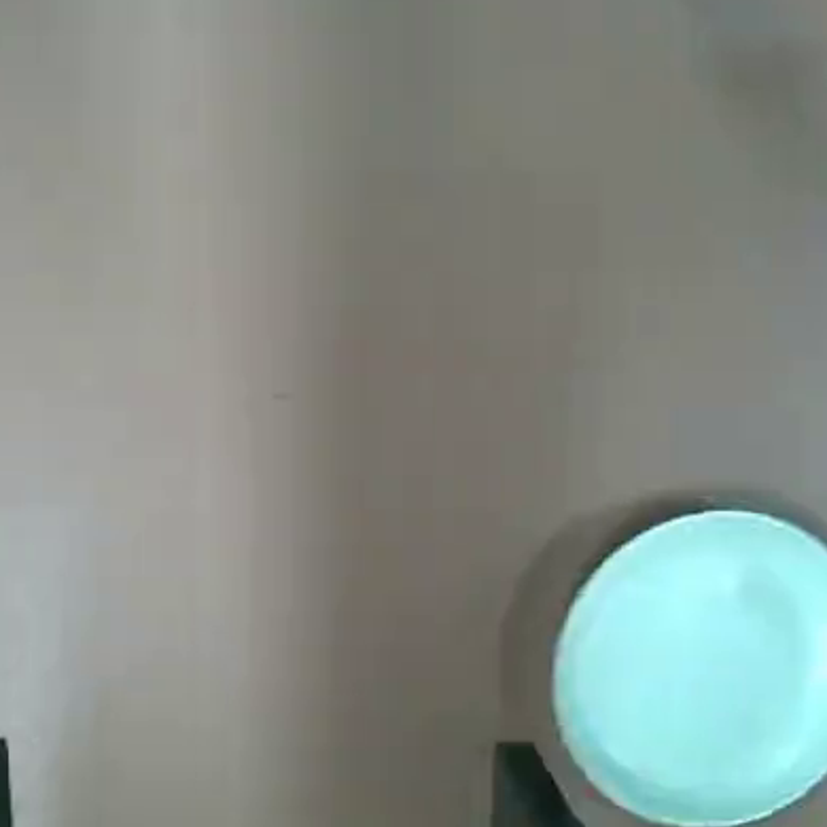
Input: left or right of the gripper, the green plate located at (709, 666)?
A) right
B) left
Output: A
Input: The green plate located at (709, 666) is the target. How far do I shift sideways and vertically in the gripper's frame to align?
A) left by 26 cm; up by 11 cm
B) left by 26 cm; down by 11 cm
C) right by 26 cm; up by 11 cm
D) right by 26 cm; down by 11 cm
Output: D
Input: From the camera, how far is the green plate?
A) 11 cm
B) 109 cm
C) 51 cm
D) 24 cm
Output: C
